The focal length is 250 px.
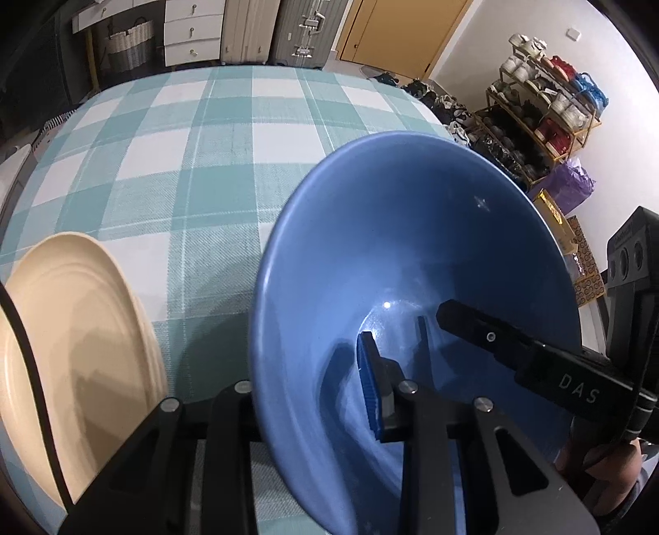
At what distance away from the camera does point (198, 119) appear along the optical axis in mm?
235

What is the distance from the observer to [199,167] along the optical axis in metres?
0.206

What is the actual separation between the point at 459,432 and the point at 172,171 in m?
0.277

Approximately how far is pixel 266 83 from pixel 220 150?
18.6 cm

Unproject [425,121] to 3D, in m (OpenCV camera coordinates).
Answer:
(0.177, -0.274, 0.371)

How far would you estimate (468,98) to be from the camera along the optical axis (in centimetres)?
147.2

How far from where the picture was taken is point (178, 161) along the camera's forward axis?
203 millimetres

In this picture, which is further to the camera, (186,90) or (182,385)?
(186,90)

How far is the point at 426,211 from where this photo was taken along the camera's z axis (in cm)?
13.2

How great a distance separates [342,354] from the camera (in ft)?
0.417

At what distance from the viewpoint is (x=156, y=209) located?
0.580 ft

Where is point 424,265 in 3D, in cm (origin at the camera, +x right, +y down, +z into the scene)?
(6.1, -0.5, 15.1)

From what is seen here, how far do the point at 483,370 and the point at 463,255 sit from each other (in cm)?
7.9

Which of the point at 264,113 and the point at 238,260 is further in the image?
the point at 264,113

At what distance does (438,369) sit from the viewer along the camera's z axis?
0.148 m

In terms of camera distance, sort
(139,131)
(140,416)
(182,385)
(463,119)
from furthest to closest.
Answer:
(463,119) → (139,131) → (182,385) → (140,416)

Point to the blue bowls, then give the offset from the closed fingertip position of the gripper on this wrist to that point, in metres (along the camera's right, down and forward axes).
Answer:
(412, 255), offset (0.051, -0.046, 0.016)

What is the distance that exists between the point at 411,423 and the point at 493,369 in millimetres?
108
